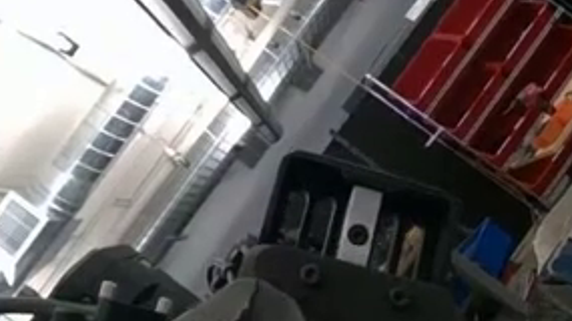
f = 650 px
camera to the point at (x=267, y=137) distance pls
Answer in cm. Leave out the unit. 511.1
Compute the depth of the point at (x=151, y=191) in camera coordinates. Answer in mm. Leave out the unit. 4961
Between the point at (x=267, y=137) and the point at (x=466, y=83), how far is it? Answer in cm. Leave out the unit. 171.4
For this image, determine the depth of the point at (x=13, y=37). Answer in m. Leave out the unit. 3.384
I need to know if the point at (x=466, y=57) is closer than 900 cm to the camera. Yes.
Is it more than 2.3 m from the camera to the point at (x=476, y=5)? Yes.
